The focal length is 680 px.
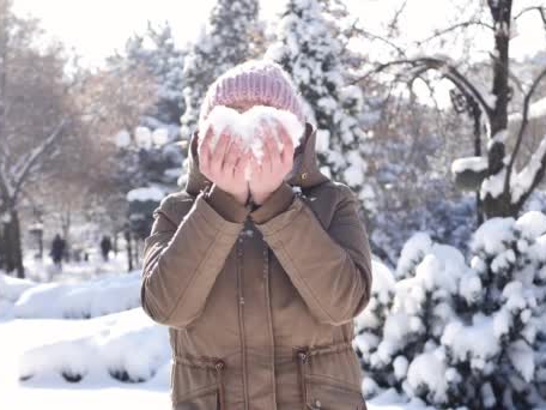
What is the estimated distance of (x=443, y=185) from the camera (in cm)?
2362

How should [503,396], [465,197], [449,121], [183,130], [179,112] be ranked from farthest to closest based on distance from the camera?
[179,112], [183,130], [465,197], [449,121], [503,396]

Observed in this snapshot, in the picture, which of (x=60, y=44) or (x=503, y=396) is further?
(x=60, y=44)

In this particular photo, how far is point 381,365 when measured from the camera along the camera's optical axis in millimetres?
5991

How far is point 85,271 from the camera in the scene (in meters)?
33.3

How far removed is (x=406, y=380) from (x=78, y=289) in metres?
10.9

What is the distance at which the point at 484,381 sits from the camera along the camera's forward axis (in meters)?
5.47

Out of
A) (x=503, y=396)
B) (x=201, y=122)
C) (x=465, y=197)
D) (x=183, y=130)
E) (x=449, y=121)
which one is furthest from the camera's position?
(x=183, y=130)

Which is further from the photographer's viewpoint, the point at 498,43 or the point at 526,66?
the point at 526,66

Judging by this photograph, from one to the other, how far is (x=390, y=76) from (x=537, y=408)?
7.15 m

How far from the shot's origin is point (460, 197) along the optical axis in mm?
22691

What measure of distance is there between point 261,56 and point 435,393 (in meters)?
12.2

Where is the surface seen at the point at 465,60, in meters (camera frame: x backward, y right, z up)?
(-10.42, 2.96, 2.22)

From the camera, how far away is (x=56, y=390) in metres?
7.61

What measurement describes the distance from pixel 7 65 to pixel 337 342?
2750 centimetres

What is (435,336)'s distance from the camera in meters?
5.74

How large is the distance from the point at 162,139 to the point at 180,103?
54.4 feet

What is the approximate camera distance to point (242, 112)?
1716mm

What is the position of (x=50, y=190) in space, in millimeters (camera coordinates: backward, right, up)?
(-31517, -10159, 685)

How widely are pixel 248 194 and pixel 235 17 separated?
28.9m

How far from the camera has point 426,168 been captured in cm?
2252

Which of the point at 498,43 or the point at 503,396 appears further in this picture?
the point at 498,43

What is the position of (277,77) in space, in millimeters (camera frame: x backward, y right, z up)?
(-1776, 11, 332)
